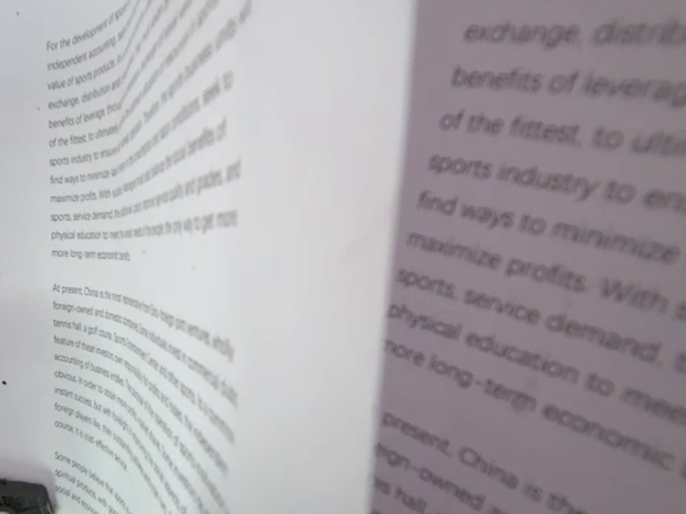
**Question:** How far is pixel (x=460, y=218) from me, looking through this camera?
**Answer:** Around 94 mm

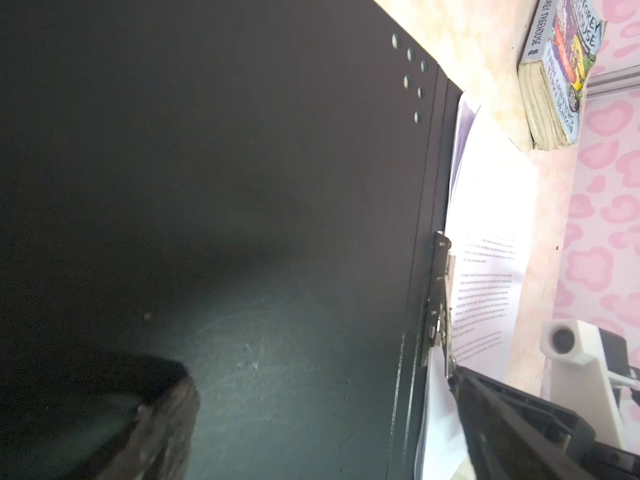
**Question:** How far is pixel (x=499, y=22) from me, looking through this camera?
**Answer:** Around 240 mm

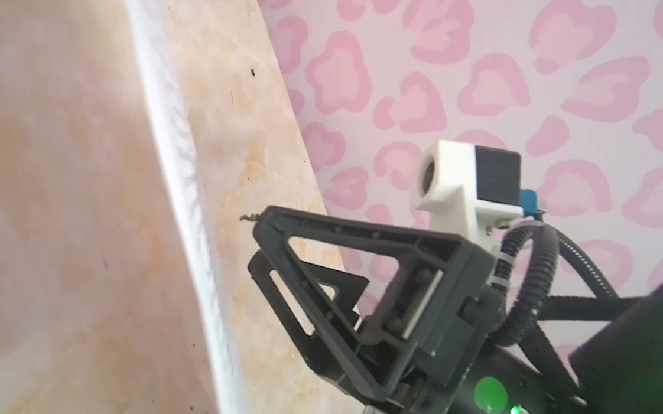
**Question:** How far is pixel (x=585, y=234) from me, looking through this camera?
**Answer:** Around 490 mm

